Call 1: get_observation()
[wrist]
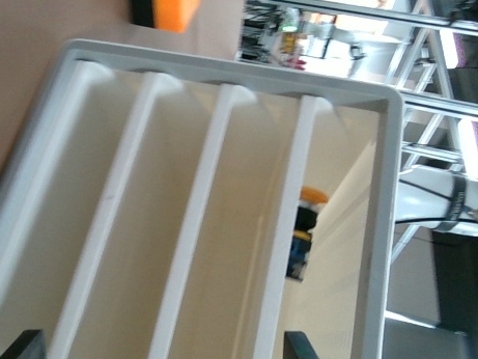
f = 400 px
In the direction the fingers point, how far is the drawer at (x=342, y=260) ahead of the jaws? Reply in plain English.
Roughly 20.6 cm ahead of the tips.
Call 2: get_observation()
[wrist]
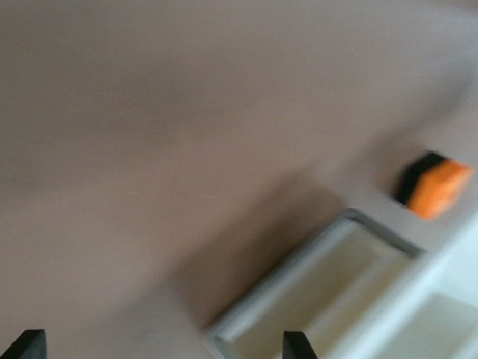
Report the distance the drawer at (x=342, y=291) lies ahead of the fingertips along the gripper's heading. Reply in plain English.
37.8 cm ahead.
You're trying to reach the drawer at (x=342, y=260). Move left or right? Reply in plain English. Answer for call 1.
Pretty sure it's right.
